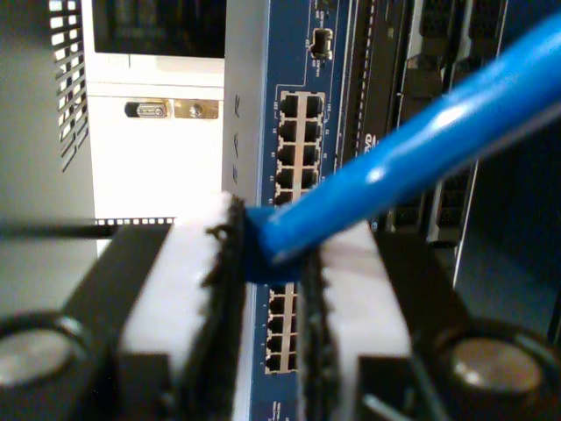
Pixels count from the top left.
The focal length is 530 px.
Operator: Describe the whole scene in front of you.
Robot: Your gripper's two fingers, with white and black parts, are closed around a blue object from which a thick blue length extends to the upper right. Behind it is a blue panel with two columns of ports, appearing turned on its side, next to dark equipment. To the left are a grey perforated metal panel and a bright white area.
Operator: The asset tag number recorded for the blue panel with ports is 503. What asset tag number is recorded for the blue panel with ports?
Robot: The recorded asset tag number is 503.
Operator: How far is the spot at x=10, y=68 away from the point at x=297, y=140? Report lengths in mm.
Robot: 193
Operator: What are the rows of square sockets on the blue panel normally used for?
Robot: They are normally used for plugging in network cables to connect devices.
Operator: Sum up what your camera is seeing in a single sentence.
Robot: A gripper is holding a blue cable-like object in front of a blue panel lined with network ports inside a rack or cabinet.
